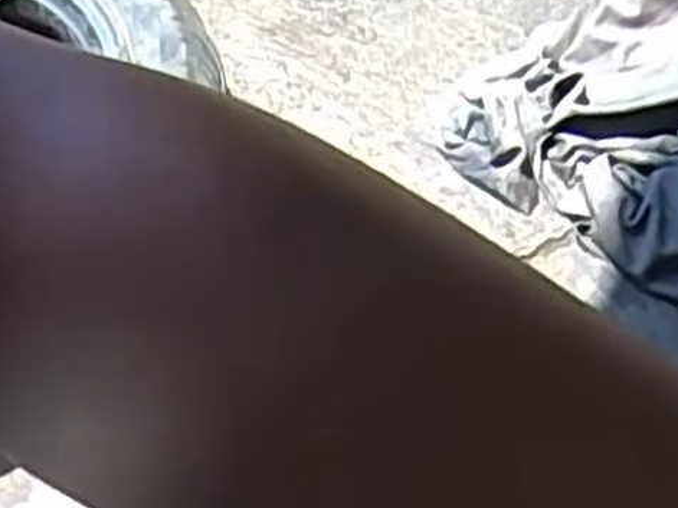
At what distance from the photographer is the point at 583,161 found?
0.811 m

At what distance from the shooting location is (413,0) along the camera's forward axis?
0.976 metres

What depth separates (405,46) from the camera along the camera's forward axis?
0.944 meters

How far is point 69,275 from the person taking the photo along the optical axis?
19.5 centimetres

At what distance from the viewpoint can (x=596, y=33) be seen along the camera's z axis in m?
0.868

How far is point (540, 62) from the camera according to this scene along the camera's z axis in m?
0.862

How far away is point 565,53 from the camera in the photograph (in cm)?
86.2
